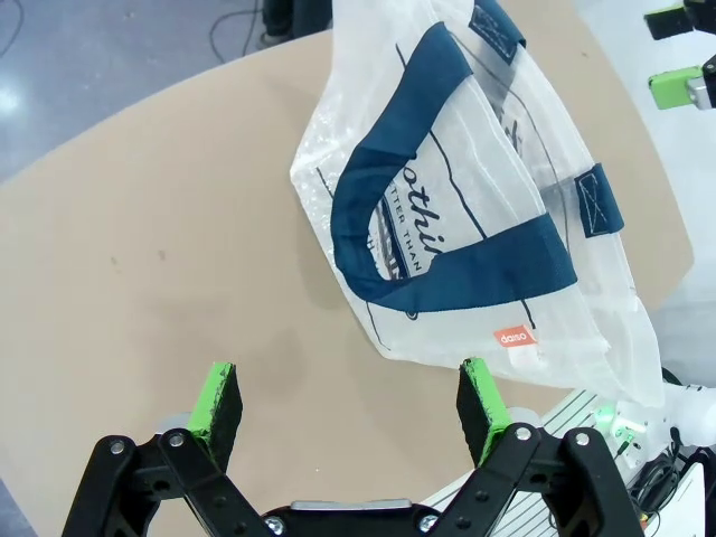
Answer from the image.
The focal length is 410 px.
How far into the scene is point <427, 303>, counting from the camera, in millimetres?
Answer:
Approximately 267 millimetres.
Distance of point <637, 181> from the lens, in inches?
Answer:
Approximately 22.5 inches.
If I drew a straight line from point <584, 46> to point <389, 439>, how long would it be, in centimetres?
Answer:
Approximately 72.8 centimetres.
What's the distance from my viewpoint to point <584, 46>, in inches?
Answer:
Approximately 22.7 inches.
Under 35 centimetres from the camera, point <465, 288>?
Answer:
Yes.
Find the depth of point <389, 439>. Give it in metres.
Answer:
Approximately 0.447 metres.
